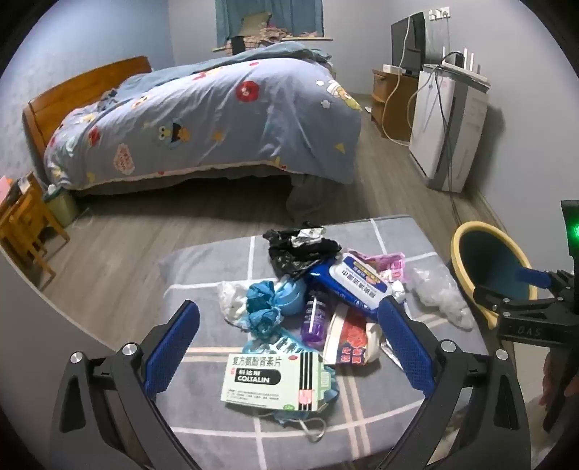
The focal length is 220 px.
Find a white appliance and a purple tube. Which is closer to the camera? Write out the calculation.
White appliance: at (443, 162), depth ≈ 81.9 cm
Purple tube: at (314, 324), depth ≈ 28.3 cm
Depths: 28.3 < 81.9
Closer to the camera: purple tube
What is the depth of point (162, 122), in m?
0.652
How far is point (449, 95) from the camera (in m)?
0.598
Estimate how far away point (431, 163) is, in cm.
87.6
